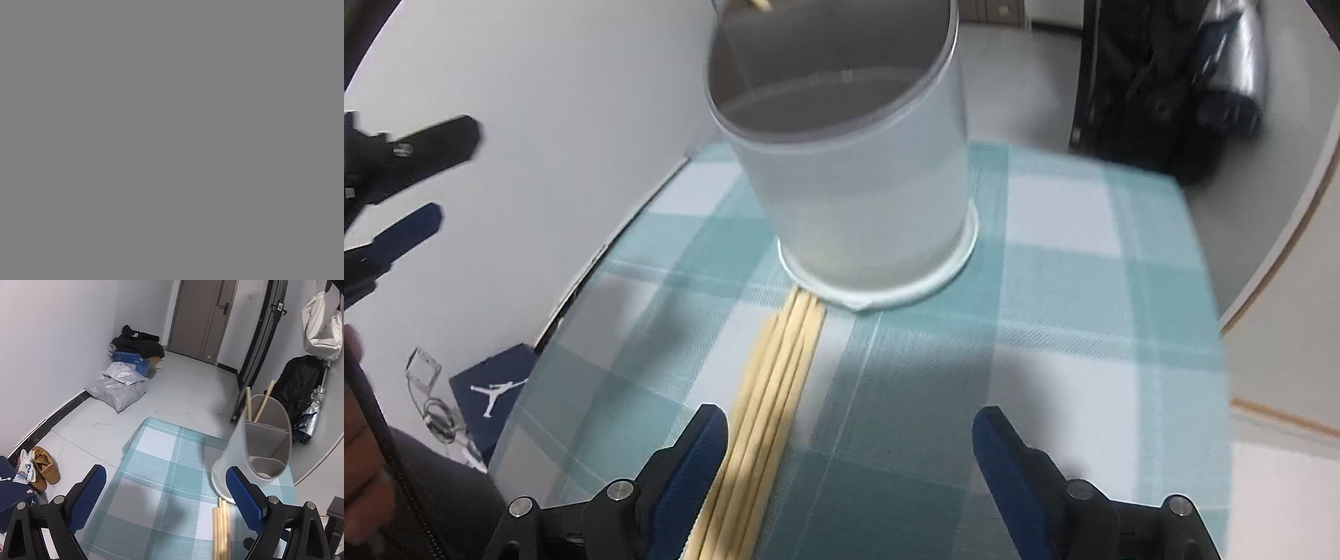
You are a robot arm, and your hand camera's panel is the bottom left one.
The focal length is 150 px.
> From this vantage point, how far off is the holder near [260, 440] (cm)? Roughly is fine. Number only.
23
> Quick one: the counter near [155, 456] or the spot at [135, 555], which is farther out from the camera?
counter near [155, 456]
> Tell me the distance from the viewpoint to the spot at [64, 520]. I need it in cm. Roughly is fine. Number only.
5
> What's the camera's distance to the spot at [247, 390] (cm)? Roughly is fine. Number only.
19
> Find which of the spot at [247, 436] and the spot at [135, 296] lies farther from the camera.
spot at [135, 296]
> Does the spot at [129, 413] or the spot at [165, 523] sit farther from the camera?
spot at [129, 413]
